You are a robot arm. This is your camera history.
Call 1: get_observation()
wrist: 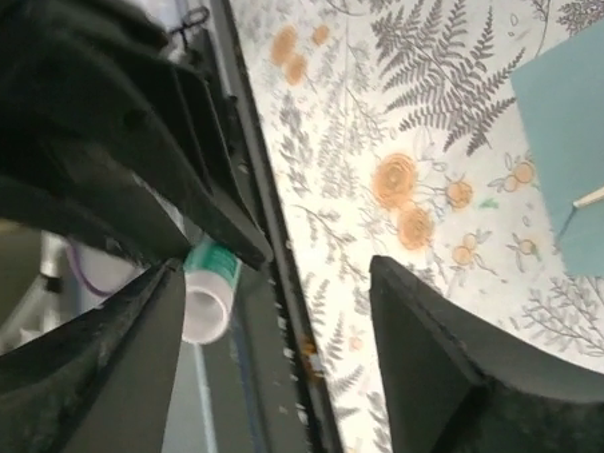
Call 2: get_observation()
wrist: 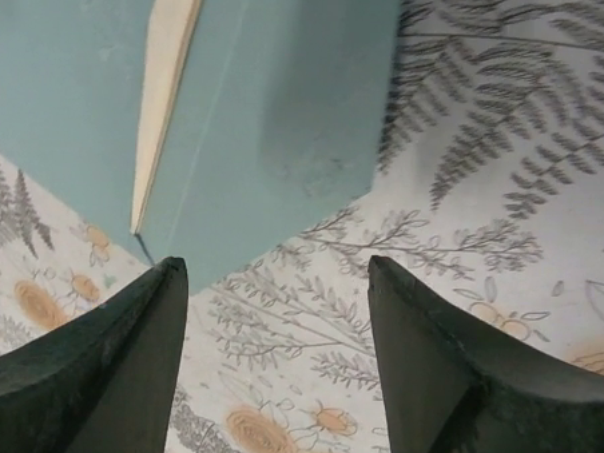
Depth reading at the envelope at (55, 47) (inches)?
Around 8.1 inches
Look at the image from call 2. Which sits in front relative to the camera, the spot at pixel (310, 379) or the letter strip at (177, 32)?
The letter strip at (177, 32)
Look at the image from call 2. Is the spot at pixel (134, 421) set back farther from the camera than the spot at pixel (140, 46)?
Nope
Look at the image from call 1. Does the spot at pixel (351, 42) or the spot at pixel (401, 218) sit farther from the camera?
The spot at pixel (351, 42)
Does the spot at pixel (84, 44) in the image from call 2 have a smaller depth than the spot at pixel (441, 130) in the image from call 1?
Yep
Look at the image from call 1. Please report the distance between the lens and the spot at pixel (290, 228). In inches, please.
Around 19.3 inches
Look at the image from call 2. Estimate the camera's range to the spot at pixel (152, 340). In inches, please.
Around 4.4 inches
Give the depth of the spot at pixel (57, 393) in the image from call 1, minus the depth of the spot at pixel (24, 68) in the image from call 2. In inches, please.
-6.0 inches
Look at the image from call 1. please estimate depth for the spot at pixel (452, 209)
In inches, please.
Around 14.5 inches
